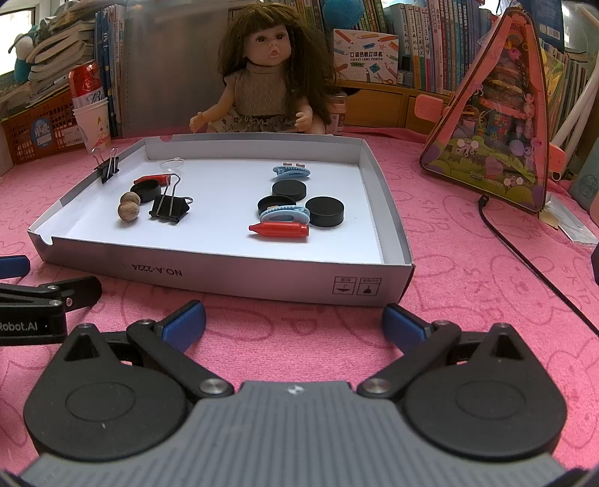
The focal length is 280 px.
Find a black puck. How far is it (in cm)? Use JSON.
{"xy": [327, 210], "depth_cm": 22.7}
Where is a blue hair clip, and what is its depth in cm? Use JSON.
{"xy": [279, 214], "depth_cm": 21.7}
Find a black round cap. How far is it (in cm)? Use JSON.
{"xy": [148, 188], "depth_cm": 25.7}
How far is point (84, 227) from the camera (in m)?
0.214
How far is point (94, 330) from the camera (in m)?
0.070
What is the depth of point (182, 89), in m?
0.434
